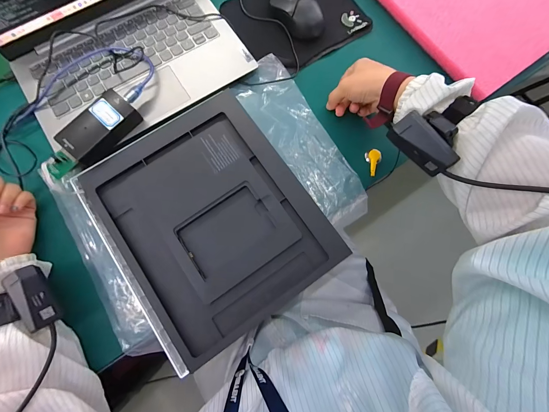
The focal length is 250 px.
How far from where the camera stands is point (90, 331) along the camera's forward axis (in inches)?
12.95

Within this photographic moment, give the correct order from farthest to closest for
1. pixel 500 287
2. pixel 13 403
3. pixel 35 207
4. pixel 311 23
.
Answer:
pixel 311 23
pixel 35 207
pixel 13 403
pixel 500 287

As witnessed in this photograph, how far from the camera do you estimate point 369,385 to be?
21.7cm

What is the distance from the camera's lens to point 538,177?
0.22 m

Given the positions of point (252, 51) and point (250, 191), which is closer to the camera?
point (250, 191)

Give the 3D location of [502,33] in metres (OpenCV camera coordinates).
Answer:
(0.383, -0.290, 0.420)

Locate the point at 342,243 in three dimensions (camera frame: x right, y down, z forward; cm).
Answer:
(9.0, 5.0, 33.0)

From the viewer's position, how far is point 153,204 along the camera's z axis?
338mm

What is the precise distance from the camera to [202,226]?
1.100 ft

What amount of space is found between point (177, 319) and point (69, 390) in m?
0.14

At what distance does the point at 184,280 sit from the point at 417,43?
0.53 m

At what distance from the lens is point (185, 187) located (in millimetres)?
338

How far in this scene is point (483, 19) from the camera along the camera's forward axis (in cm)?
42.4

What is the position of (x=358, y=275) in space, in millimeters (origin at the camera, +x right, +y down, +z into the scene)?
(186, 154, 551)

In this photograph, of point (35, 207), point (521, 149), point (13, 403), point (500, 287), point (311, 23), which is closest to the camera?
point (500, 287)

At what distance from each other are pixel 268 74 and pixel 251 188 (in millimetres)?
197

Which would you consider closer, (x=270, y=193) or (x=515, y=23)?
(x=270, y=193)

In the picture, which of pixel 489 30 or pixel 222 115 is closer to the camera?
pixel 222 115

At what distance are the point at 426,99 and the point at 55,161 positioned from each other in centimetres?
46.9

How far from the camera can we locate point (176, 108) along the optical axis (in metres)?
0.38

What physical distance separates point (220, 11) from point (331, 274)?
53.6 cm

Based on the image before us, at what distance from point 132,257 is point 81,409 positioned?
0.17m

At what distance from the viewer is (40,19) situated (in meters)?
0.38
